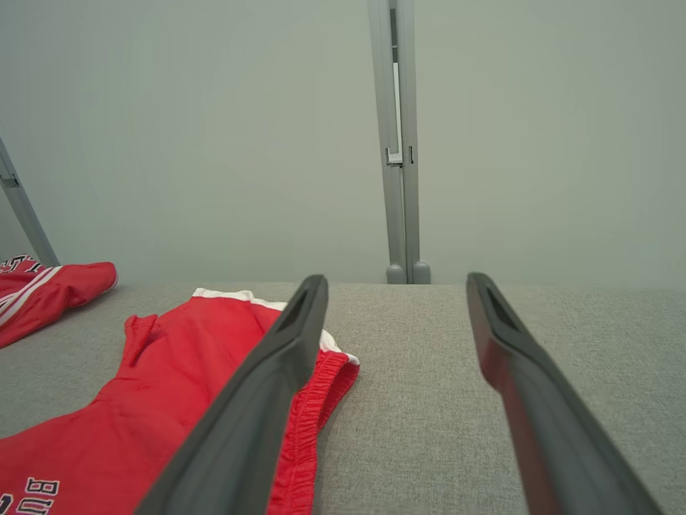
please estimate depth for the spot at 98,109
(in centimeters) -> Depth: 75.6 centimeters.
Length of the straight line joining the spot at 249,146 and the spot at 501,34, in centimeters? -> Somewhere around 49.6 centimeters.
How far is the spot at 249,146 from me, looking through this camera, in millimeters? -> Roughly 720 millimeters from the viewpoint.
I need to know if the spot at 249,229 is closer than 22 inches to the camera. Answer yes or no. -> No
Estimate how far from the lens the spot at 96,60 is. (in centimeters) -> Estimated at 71.3 centimeters.
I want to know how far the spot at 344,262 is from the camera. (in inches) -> About 31.1 inches.
